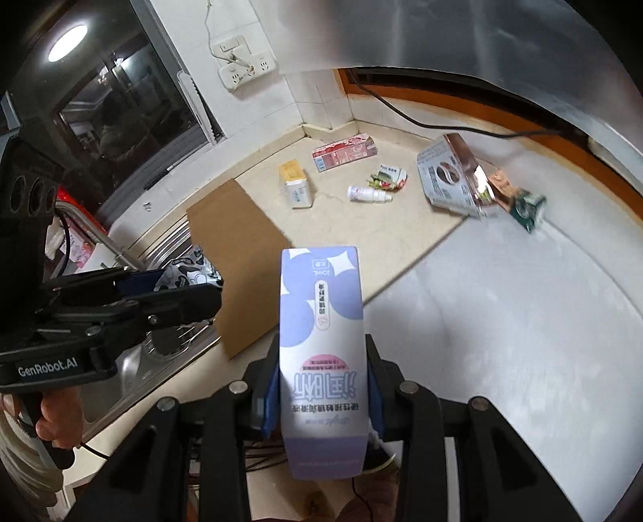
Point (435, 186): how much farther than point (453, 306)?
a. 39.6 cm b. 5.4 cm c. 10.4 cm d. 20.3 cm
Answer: c
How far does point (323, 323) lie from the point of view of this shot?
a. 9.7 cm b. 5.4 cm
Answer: a
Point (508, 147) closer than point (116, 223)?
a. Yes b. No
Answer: a
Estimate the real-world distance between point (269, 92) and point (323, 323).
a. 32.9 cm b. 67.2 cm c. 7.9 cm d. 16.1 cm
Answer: b
